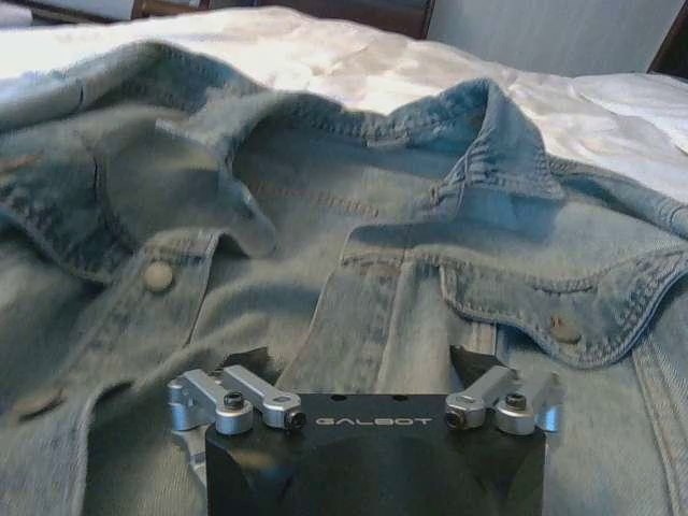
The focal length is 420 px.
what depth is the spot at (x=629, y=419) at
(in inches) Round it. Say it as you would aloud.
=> Eight inches.
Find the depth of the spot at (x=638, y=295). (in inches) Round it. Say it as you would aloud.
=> Nine inches.
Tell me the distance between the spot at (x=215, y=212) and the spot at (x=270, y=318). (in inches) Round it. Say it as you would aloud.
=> Four inches.
